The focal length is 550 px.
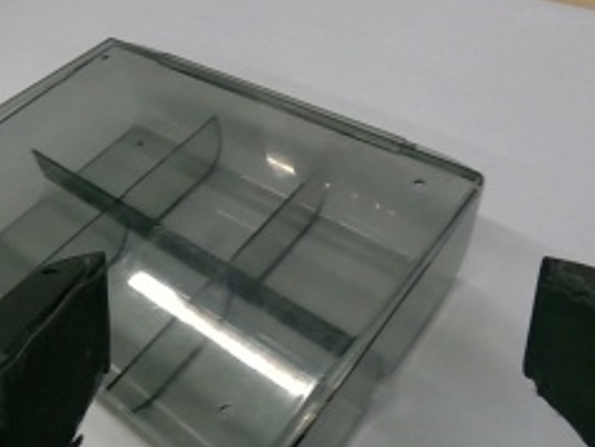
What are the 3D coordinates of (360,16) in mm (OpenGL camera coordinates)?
(37, 125, -338)

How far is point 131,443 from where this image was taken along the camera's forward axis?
17.5cm

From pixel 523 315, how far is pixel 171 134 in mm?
184

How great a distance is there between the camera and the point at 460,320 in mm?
196

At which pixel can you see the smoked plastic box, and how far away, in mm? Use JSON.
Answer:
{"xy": [197, 267], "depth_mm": 223}

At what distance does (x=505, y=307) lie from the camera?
0.20 meters

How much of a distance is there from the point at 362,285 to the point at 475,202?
2.17 inches

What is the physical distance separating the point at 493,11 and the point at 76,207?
255 mm

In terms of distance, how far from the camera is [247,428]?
176 millimetres

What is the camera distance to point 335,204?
0.773ft

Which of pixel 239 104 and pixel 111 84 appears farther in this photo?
pixel 111 84

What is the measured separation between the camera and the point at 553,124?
257mm

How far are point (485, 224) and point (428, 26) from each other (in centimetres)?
15.1

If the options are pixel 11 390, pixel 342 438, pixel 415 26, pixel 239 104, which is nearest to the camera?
pixel 11 390

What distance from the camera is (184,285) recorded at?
8.53 inches

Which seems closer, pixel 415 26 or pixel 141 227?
pixel 141 227

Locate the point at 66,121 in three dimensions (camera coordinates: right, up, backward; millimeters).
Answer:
(-110, 48, -253)

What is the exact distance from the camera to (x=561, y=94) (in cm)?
27.0
